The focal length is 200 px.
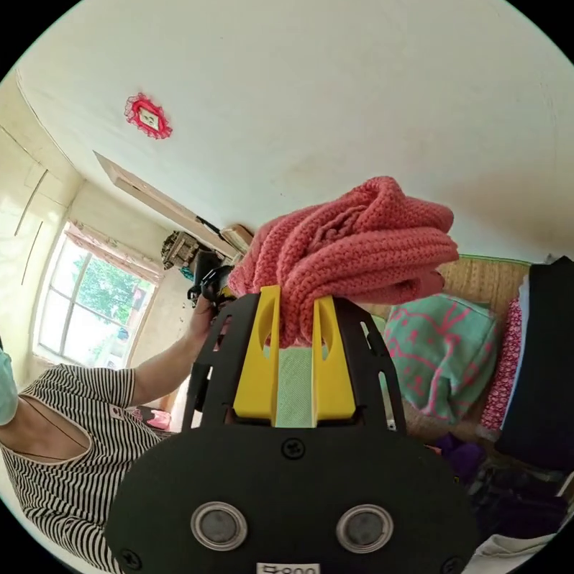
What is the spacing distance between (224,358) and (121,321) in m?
3.97

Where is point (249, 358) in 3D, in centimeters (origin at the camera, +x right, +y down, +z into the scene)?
(-1.5, 2.8, 7.6)

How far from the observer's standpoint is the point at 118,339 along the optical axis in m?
2.79

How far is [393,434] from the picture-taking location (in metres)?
0.04

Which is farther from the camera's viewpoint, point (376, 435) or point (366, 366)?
point (366, 366)

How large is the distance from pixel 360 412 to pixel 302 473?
0.03m

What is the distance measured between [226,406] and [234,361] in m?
0.02

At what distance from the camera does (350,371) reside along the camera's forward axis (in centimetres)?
7.1

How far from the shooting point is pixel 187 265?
8.418ft

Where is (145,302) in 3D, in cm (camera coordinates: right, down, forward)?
(-237.1, 23.9, 293.5)

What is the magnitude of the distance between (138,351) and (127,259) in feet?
5.05

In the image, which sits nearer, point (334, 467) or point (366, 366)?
point (334, 467)

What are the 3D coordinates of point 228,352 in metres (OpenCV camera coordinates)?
(-0.024, 0.026, 0.077)

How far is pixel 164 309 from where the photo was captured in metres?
3.05

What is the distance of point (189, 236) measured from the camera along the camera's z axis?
2.50 metres

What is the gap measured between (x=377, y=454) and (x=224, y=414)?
4.9 centimetres

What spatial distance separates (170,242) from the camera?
8.338ft

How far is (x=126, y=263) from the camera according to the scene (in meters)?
2.58

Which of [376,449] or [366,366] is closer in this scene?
[376,449]

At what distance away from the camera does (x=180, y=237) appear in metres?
2.45

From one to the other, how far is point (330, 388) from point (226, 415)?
37mm
